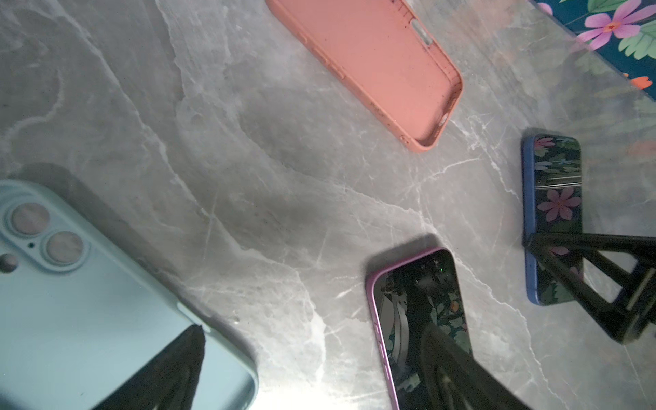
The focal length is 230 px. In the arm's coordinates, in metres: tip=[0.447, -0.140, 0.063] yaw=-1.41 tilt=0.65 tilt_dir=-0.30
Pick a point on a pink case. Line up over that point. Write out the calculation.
Pink case: at (370, 40)
Where the gripper would land: (288, 306)
Offset right in the picture ≈ 0.057 m
Offset up in the picture ≈ 0.168 m
Picture right, in the arm's axes = (cos(yaw), sin(yaw)) = (cos(-1.41), sin(-1.41)) = (0.160, -0.987)
Picture up, in the arm's axes = (-sin(yaw), cos(yaw)) = (0.987, 0.160)
Move = offset right × picture right + offset up × picture up = 0.057 × (0.160, -0.987) + 0.168 × (0.987, 0.160) = (0.175, -0.029) m
Target = tip + move = (0.447, -0.140) + (0.175, -0.029) = (0.622, -0.169) m
Distance to move = √(0.175² + (-0.029)²) = 0.177 m
Already lined up (within 0.02 m)? 0.177 ≥ 0.02, so no
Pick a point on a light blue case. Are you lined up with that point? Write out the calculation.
Light blue case: at (90, 316)
Where the gripper would land: (288, 306)
Offset right in the picture ≈ -0.096 m
Offset up in the picture ≈ 0.004 m
Picture right, in the arm's axes = (cos(yaw), sin(yaw)) = (cos(-1.41), sin(-1.41)) = (0.160, -0.987)
Picture up, in the arm's axes = (-sin(yaw), cos(yaw)) = (0.987, 0.160)
Move = offset right × picture right + offset up × picture up = -0.096 × (0.160, -0.987) + 0.004 × (0.987, 0.160) = (-0.011, 0.095) m
Target = tip + move = (0.447, -0.140) + (-0.011, 0.095) = (0.436, -0.045) m
Distance to move = √((-0.011)² + 0.095²) = 0.096 m
Lined up (within 0.02 m)? 0.096 ≥ 0.02, so no
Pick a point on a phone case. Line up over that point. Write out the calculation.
Phone case: at (550, 152)
Where the gripper would land: (288, 306)
Offset right in the picture ≈ 0.236 m
Offset up in the picture ≈ 0.107 m
Picture right, in the arm's axes = (cos(yaw), sin(yaw)) = (cos(-1.41), sin(-1.41)) = (0.160, -0.987)
Picture up, in the arm's axes = (-sin(yaw), cos(yaw)) = (0.987, 0.160)
Move = offset right × picture right + offset up × picture up = 0.236 × (0.160, -0.987) + 0.107 × (0.987, 0.160) = (0.143, -0.216) m
Target = tip + move = (0.447, -0.140) + (0.143, -0.216) = (0.590, -0.356) m
Distance to move = √(0.143² + (-0.216)²) = 0.259 m
Already lined up (within 0.02 m)? 0.259 ≥ 0.02, so no
